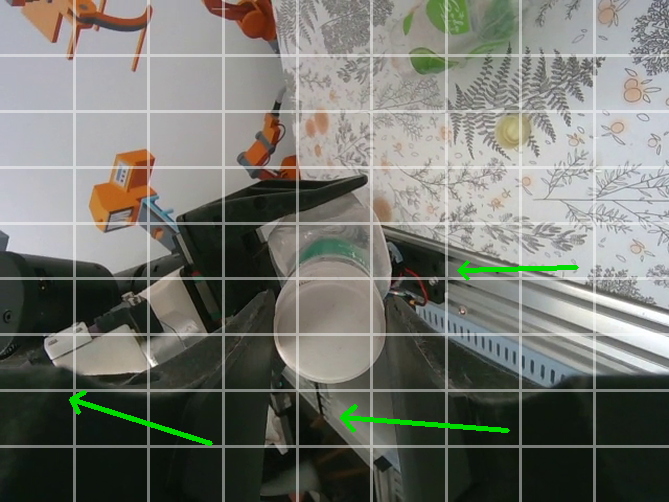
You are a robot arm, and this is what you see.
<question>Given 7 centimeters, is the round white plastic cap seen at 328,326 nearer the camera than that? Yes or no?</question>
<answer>No.</answer>
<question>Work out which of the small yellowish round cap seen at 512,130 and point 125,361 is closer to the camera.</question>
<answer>Point 125,361.</answer>
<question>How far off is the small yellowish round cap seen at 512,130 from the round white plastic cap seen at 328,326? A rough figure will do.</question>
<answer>33 centimeters.</answer>
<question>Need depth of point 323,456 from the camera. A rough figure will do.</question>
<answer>279 centimeters.</answer>
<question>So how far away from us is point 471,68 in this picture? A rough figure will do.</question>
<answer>40 centimeters.</answer>
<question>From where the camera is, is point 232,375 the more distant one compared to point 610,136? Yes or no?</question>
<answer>No.</answer>
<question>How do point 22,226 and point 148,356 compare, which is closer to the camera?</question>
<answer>Point 148,356.</answer>
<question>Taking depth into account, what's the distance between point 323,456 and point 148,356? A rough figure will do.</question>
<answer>296 centimeters.</answer>
